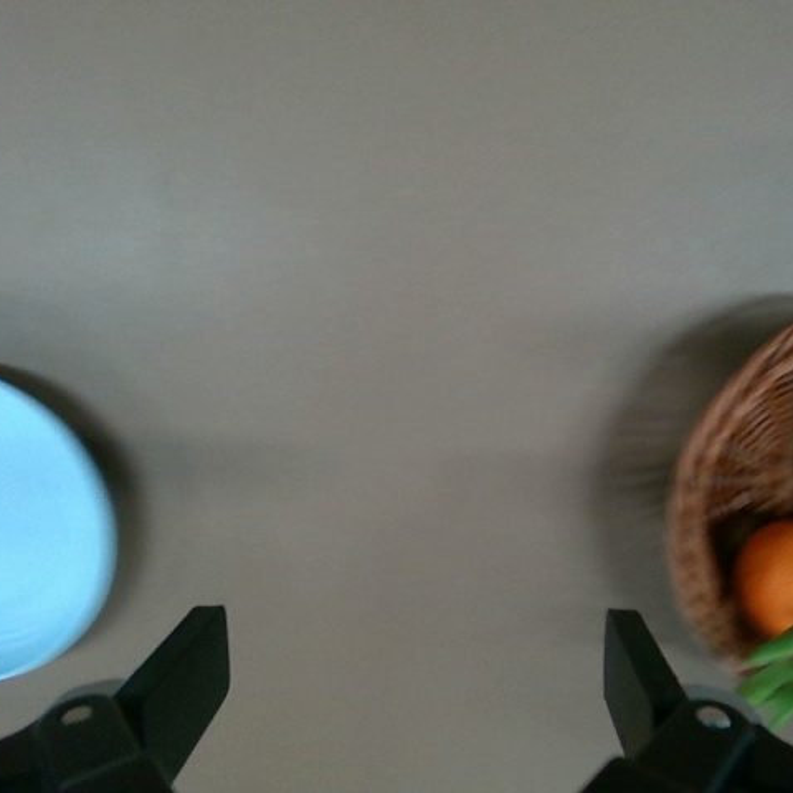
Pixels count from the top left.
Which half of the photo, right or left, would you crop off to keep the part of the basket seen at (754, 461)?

Left.

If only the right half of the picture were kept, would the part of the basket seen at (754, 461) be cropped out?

No.

